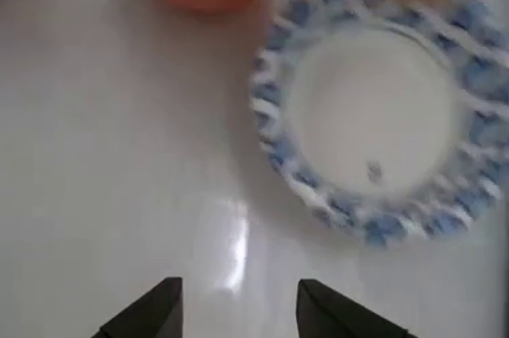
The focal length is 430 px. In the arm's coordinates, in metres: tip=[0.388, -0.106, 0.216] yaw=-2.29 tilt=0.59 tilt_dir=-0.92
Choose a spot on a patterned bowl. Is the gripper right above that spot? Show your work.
Patterned bowl: pixel (393, 116)
Going straight down, the gripper lands at: (171, 313)
Error right in the picture ≈ 0.166 m
Error up in the picture ≈ 0.148 m
Picture right, in the arm's axes = (cos(yaw), sin(yaw)) = (cos(-2.29), sin(-2.29)) = (-0.659, -0.752)
Picture up, in the arm's axes = (-sin(yaw), cos(yaw)) = (0.752, -0.659)
Move = error right × picture right + error up × picture up = 0.166 × (-0.659, -0.752) + 0.148 × (0.752, -0.659) = (0.002, -0.222) m
Target = tip + move = (0.388, -0.106) + (0.002, -0.222) = (0.390, -0.328) m
Distance to move = √(0.002² + (-0.222)²) = 0.222 m
Lined up (within 0.02 m)? 0.222 ≥ 0.02, so no
